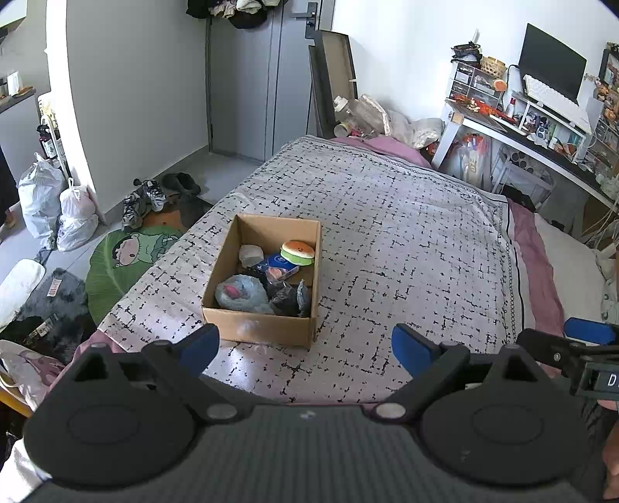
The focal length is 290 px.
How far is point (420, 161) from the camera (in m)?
0.926
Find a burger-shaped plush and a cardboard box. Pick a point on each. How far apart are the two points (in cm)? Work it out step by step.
Burger-shaped plush: at (297, 252), depth: about 47.0 cm
Cardboard box: at (267, 279), depth: about 45.8 cm
Offset in the image plane: about 6.4 cm
Depth offset = 47.0 - 45.8 = 1.2 cm
Total distance = sqrt(offset in the image plane^2 + depth offset^2) = sqrt(6.4^2 + 1.2^2) = 6.5 cm
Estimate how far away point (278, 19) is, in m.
1.076
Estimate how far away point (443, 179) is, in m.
0.809
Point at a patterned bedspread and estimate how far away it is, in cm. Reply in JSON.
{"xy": [406, 240], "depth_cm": 58.7}
